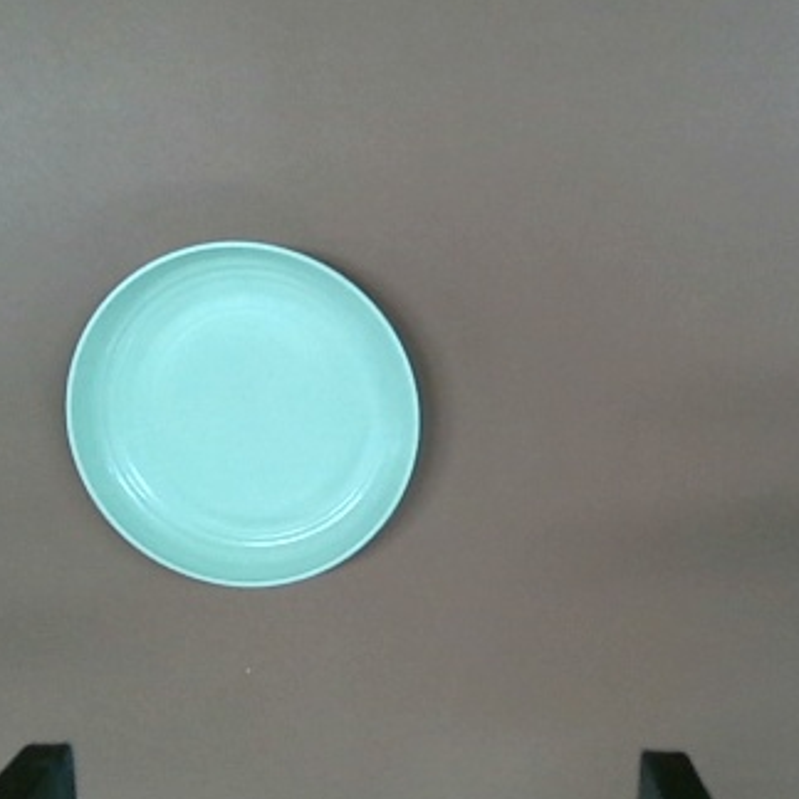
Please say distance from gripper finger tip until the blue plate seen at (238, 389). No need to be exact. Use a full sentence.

The gap from the gripper tips to the blue plate seen at (238, 389) is around 41 cm.

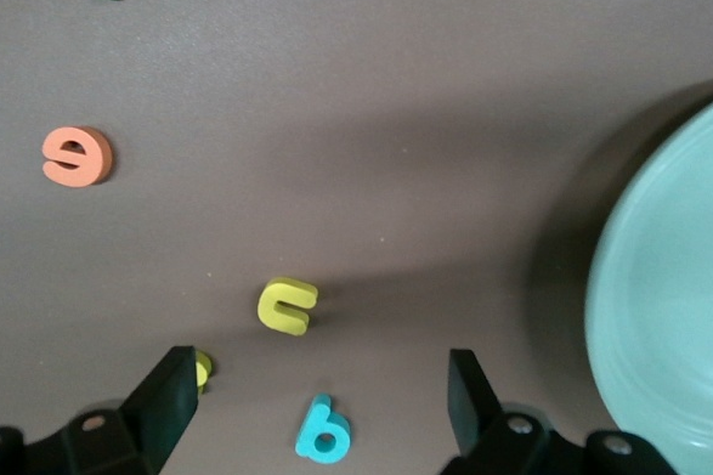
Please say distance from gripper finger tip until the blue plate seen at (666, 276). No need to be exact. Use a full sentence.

The gap from the gripper tips to the blue plate seen at (666, 276) is around 16 cm.

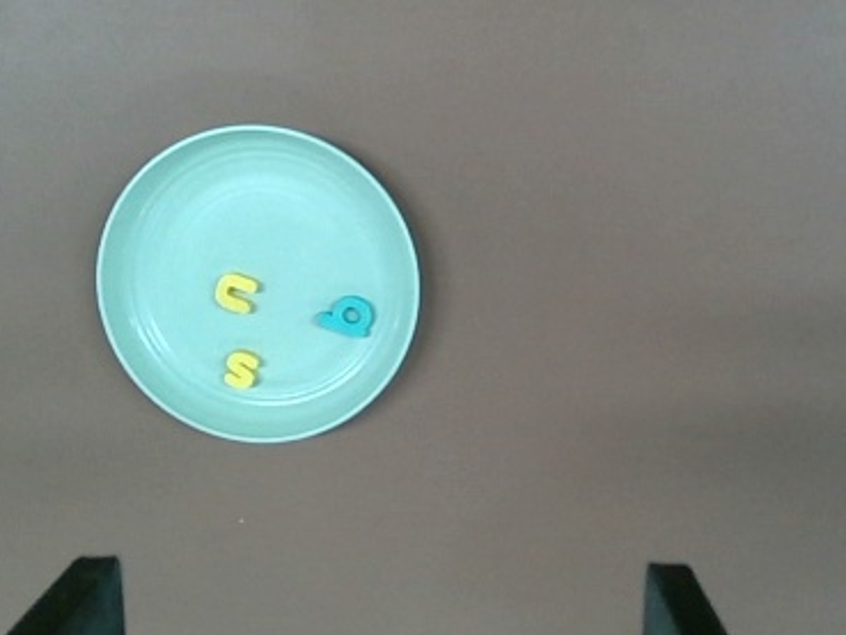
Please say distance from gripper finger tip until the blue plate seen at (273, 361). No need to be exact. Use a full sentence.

The gap from the gripper tips to the blue plate seen at (273, 361) is around 42 cm.

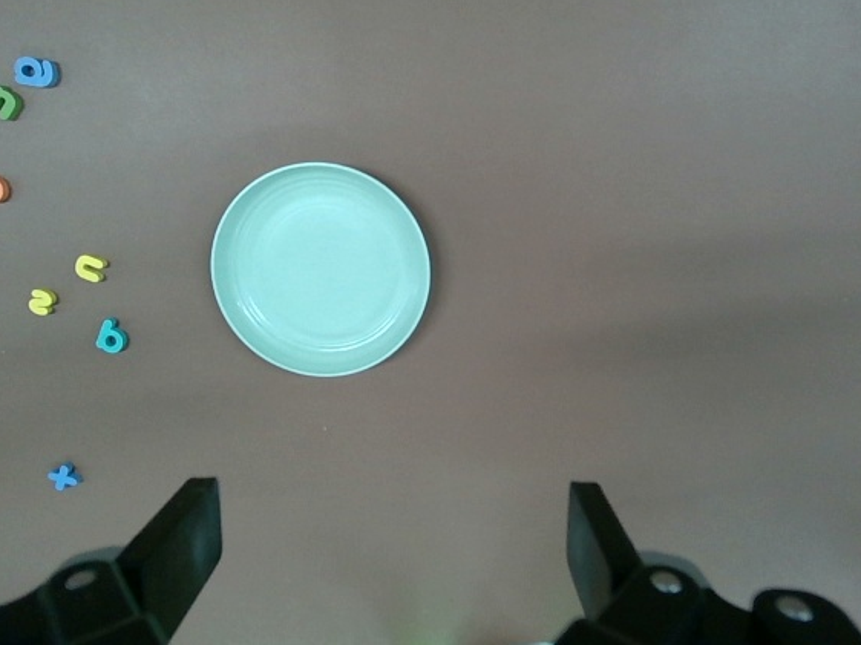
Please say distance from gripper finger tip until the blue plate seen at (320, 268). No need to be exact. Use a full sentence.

The gap from the gripper tips to the blue plate seen at (320, 268) is around 41 cm.

